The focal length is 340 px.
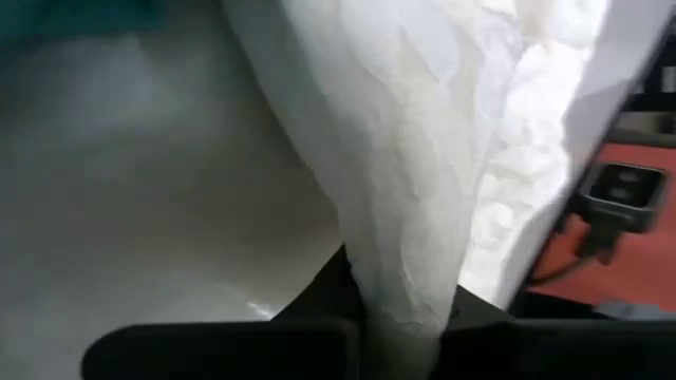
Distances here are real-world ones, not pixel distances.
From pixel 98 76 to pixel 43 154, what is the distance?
0.021 meters

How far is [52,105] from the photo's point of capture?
0.243 ft

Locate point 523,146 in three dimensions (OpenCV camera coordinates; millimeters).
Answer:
(116, -30, 217)

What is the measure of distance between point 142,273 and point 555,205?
29.7cm

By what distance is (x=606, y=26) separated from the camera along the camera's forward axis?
27.2 cm

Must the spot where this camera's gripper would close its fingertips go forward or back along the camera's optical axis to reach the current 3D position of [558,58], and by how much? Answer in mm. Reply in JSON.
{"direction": "forward", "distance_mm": 116}

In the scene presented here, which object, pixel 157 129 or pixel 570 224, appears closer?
pixel 157 129

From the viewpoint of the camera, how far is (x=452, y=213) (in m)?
0.069

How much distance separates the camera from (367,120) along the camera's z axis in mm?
69

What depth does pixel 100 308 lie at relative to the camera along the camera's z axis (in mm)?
87

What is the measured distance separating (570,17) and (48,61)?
0.275 metres

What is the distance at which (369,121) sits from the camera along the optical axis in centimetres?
6.9

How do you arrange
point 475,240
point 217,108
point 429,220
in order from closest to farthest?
point 429,220 → point 217,108 → point 475,240

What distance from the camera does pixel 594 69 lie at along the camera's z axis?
0.897 feet

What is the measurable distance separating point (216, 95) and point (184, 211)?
1.33 inches

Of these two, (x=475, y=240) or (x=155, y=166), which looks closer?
(x=155, y=166)

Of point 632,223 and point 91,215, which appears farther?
point 632,223

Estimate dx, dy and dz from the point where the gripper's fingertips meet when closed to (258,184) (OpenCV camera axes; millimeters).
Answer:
(-37, -22, 0)

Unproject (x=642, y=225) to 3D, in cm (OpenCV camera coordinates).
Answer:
(23.0, 2.4, 25.7)

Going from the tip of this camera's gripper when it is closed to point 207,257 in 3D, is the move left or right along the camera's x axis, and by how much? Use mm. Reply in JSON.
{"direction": "left", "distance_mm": 50}

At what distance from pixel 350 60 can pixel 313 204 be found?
2.58 inches

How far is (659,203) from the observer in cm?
25.3

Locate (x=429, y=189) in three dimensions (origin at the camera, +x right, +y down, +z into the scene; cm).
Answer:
(1.8, -0.1, 6.8)

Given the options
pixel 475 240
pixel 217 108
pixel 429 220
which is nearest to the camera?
pixel 429 220

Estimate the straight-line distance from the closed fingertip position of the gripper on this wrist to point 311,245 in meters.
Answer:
0.028

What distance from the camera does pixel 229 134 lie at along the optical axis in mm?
100
